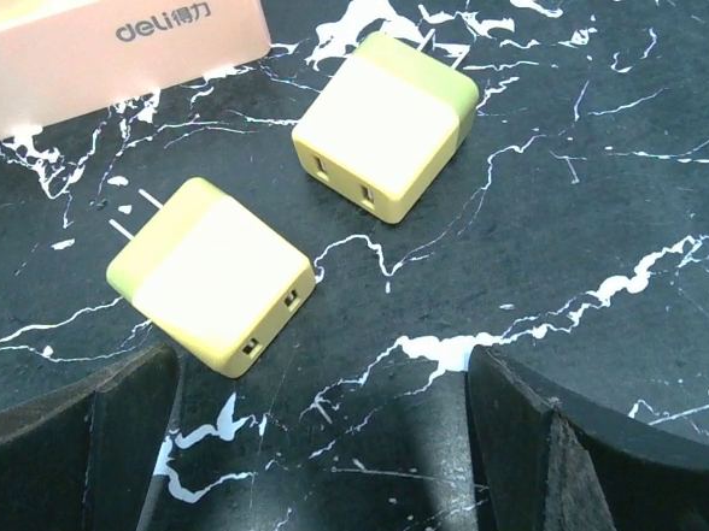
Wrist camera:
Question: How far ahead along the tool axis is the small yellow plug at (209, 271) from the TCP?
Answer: 0.014 m

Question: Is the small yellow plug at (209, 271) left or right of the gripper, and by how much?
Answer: 0.029 m left

